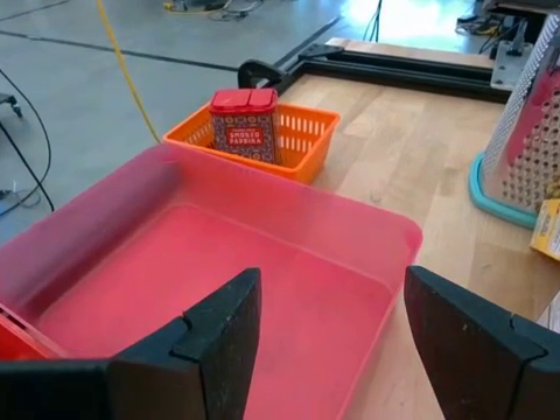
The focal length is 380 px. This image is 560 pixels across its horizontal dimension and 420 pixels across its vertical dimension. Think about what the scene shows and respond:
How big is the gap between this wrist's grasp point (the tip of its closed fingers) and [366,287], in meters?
0.202

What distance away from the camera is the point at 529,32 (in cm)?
58.9

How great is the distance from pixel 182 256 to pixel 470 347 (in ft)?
0.963

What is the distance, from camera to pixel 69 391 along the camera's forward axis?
0.037 meters

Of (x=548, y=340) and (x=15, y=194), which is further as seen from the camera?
(x=15, y=194)

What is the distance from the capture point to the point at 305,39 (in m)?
3.177

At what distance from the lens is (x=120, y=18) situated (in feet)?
12.872

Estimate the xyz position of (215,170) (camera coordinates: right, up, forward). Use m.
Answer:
(-0.058, 0.035, 0.344)

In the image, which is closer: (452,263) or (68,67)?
(452,263)

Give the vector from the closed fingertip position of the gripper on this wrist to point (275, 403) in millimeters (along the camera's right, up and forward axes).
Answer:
(-17, -102, 129)

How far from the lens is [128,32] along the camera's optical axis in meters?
3.581

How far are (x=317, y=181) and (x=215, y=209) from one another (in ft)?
0.369

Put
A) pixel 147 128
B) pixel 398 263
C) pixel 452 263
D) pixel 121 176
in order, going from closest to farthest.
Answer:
pixel 398 263 → pixel 452 263 → pixel 121 176 → pixel 147 128

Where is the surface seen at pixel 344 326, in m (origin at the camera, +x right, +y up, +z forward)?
(0.048, -0.085, 0.275)

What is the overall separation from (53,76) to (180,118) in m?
1.346

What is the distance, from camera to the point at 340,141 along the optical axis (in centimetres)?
45.9

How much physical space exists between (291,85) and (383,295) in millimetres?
394

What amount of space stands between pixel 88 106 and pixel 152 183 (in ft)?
8.075

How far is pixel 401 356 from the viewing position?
9.99 inches

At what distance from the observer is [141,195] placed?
1.177 feet

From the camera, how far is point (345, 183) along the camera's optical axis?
39.8cm

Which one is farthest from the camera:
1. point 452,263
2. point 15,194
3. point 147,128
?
point 147,128

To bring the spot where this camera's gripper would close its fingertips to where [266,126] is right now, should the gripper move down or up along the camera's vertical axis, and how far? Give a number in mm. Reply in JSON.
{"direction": "up", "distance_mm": 103}

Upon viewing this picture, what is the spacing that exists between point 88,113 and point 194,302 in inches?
97.40

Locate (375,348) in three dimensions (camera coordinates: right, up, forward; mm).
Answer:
(67, -97, 260)

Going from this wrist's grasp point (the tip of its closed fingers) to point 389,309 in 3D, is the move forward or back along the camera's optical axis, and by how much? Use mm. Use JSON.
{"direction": "forward", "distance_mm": 160}

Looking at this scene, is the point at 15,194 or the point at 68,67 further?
the point at 68,67
